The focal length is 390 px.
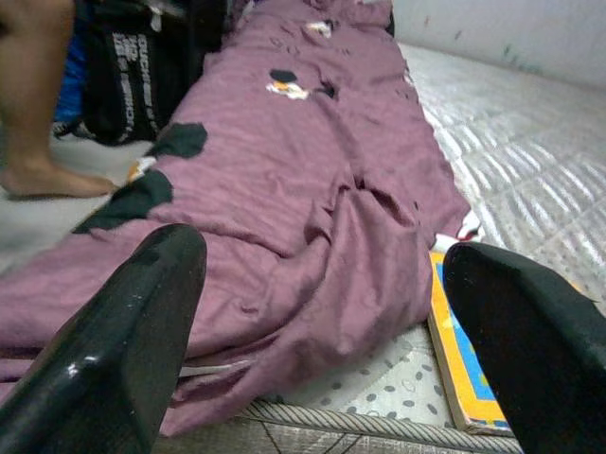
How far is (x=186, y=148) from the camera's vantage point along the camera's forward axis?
0.453 metres

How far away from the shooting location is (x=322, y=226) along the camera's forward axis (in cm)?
27.5

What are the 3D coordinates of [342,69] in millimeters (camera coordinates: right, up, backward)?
(79, 331, -812)

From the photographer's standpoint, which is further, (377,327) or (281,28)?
(281,28)

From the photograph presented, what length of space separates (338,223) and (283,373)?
104mm

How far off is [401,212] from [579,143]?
0.798 metres

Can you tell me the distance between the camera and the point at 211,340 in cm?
21.2

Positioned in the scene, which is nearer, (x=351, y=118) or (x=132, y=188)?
(x=132, y=188)

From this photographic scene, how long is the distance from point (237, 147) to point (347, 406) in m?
0.321

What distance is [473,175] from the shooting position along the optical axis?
0.599m

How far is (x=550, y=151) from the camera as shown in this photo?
2.489ft

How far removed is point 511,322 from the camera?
7.3cm

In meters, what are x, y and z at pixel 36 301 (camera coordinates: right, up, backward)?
(-0.164, -0.046, -0.235)

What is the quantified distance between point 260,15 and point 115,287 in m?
1.117

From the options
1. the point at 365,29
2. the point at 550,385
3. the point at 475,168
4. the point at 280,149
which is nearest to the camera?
the point at 550,385

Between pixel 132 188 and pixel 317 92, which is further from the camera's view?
pixel 317 92

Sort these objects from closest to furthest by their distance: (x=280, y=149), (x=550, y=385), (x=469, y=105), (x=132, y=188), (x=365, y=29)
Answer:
1. (x=550, y=385)
2. (x=132, y=188)
3. (x=280, y=149)
4. (x=469, y=105)
5. (x=365, y=29)

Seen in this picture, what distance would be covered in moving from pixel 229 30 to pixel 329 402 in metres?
1.247

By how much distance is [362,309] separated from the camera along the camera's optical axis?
232 millimetres

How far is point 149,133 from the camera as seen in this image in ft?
3.833

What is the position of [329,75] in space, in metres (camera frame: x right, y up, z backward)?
(0.048, 0.303, -0.771)

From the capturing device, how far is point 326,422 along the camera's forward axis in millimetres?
247

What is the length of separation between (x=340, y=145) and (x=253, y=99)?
0.179m
